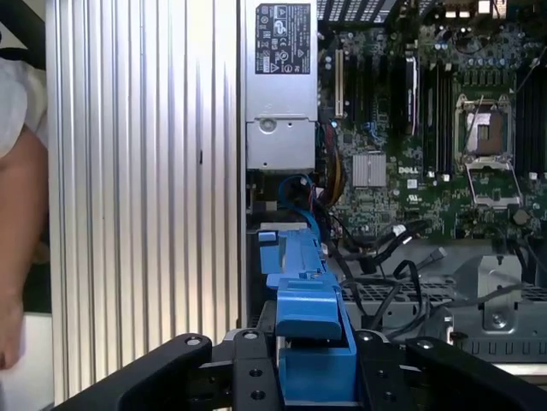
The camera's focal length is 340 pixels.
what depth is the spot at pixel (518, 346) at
0.380 meters

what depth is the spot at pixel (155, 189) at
0.481 meters

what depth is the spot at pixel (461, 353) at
0.103 meters

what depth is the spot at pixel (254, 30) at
0.301 meters

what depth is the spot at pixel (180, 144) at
0.480 meters

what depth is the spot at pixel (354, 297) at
0.379 meters

